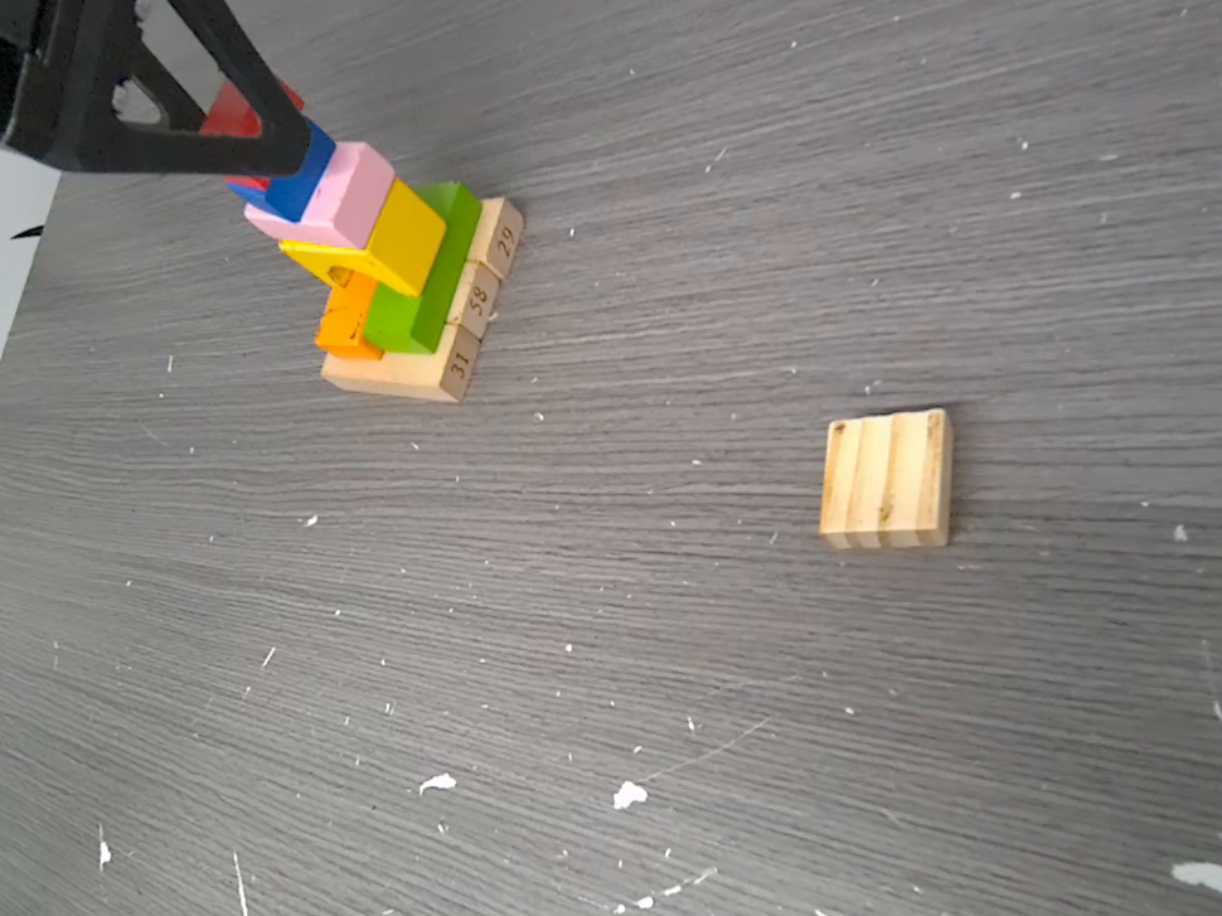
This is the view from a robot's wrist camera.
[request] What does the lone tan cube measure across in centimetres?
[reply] about 3.0 cm
